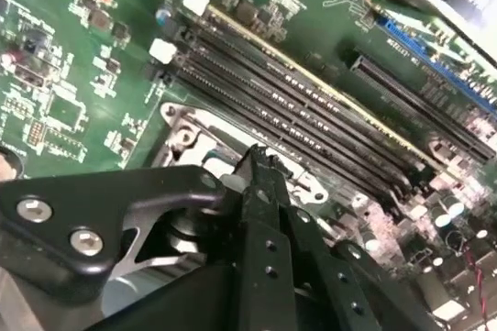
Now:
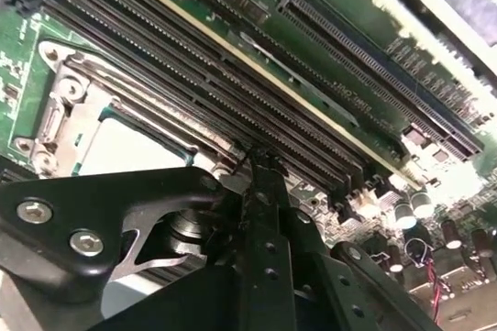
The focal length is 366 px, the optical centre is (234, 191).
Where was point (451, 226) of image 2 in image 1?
[476, 220]
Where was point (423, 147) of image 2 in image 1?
[449, 159]
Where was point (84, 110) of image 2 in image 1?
[192, 154]
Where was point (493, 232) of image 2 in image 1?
out of view
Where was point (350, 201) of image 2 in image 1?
[402, 205]
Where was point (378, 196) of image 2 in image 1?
[425, 198]
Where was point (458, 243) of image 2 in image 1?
[485, 232]
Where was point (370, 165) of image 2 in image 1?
[414, 175]
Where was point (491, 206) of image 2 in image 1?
out of view
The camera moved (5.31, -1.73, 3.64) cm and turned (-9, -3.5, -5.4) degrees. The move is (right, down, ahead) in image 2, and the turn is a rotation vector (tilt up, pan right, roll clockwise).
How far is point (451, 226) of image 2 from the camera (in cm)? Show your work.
Match in image 1: (476, 220)
Lens distortion: small
Without the rotation = (476, 220) rotated by (9, 3.5, 5.4) degrees = (507, 187)
Shift in x = 507 - 451 = 56 px
Pixels from centre = 507 - 234 = 273 px
Depth = (focal length * move right - pixels from centre * move ahead) / shift = (366 * 5.31 - 273 * 3.64) / 56 = (1943.46 - 993.72) / 56 = 949.74 / 56 = 17.0 cm
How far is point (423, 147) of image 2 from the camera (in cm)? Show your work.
Match in image 1: (449, 159)
Lens distortion: small
Without the rotation = (449, 159) rotated by (9, 3.5, 5.4) degrees = (491, 120)
Shift in x = 491 - 423 = 68 px
Pixels from centre = 491 - 234 = 257 px
Depth = (focal length * move right - pixels from centre * move ahead) / shift = (366 * 5.31 - 257 * 3.64) / 68 = (1943.46 - 935.48) / 68 = 1007.98 / 68 = 14.8 cm
